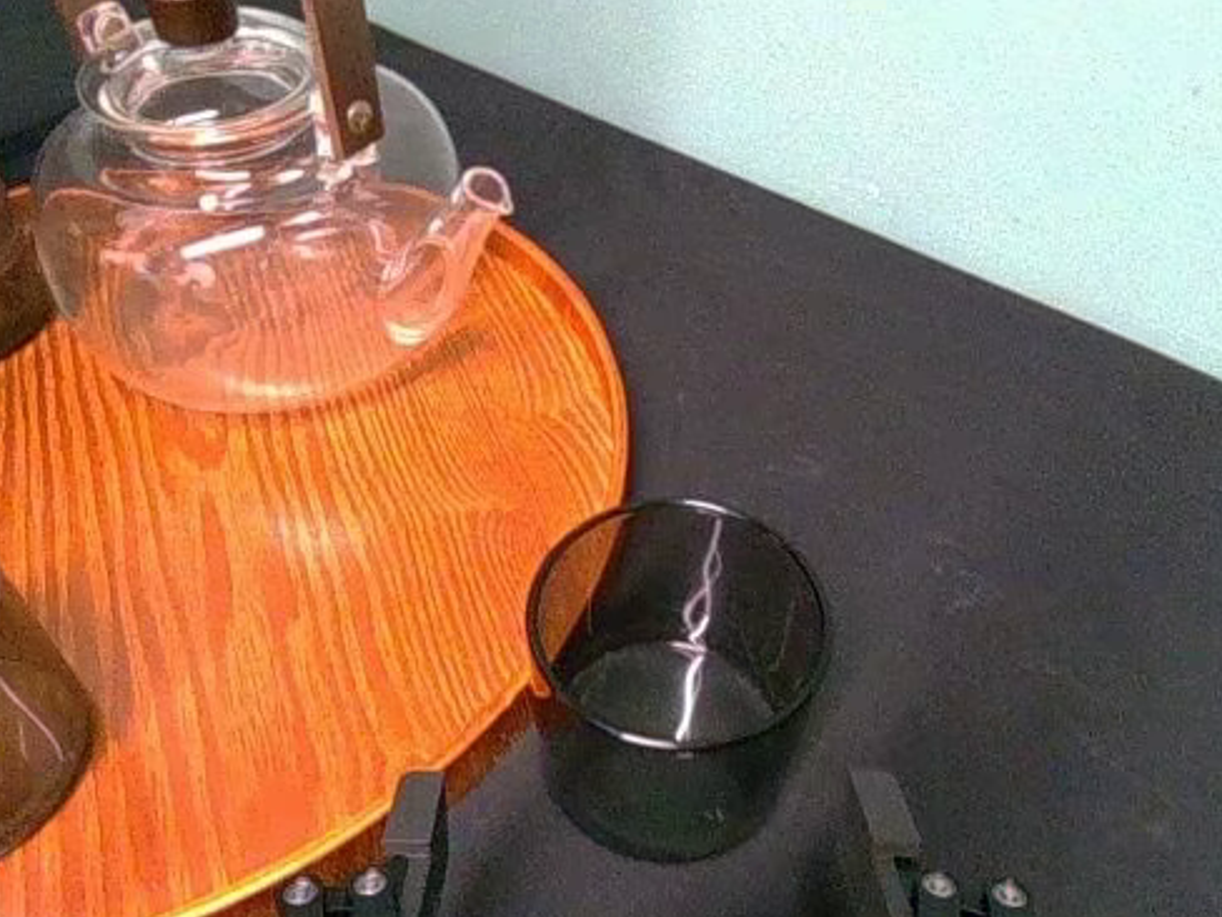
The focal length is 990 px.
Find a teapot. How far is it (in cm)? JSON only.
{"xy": [251, 254], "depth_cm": 29.0}
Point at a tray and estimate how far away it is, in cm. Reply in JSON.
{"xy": [281, 597], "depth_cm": 28.2}
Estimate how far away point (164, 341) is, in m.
0.303
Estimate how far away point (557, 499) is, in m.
0.306
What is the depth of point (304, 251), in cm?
29.2
